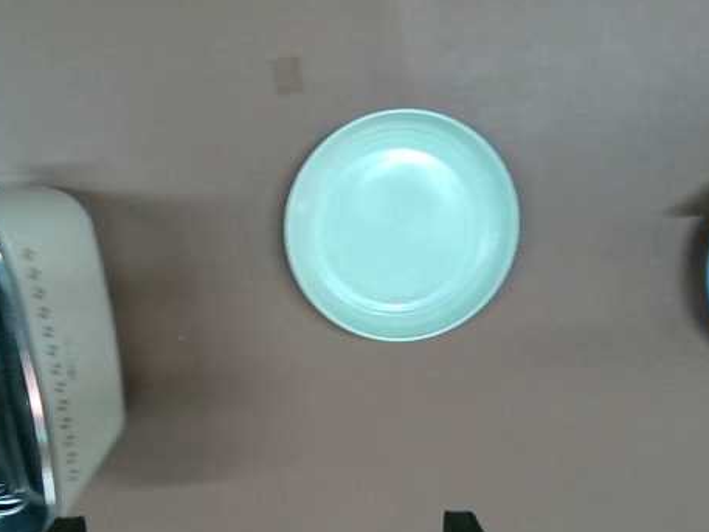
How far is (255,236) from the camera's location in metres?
0.536

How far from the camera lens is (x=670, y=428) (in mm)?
608

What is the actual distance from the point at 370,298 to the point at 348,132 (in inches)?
5.78

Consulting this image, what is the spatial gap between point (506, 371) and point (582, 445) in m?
0.113

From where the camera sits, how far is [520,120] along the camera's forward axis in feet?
1.789

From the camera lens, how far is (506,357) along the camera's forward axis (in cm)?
57.9

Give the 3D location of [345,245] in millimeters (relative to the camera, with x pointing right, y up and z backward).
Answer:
(-9, 17, -537)

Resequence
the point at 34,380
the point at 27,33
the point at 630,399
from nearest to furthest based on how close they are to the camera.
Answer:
the point at 34,380
the point at 27,33
the point at 630,399

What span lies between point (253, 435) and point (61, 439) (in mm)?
212

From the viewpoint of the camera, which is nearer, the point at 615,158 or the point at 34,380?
the point at 34,380

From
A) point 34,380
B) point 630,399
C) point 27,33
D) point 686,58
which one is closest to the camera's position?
point 34,380

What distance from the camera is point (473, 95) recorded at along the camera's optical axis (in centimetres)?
53.8

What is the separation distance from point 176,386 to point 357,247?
21.4 centimetres

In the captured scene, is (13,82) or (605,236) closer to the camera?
(13,82)

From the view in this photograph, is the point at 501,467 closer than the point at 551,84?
No

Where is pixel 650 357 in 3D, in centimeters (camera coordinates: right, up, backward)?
(28.3, -8.9, -59.4)

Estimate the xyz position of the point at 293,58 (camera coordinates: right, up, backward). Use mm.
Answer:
(-52, 176, -517)

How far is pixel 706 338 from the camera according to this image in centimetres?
59.7

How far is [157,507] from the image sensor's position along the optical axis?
566 mm

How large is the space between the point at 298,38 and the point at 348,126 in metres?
0.087

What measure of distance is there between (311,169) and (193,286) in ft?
0.491

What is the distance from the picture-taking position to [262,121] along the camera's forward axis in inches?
20.55

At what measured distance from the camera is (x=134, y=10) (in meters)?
0.497
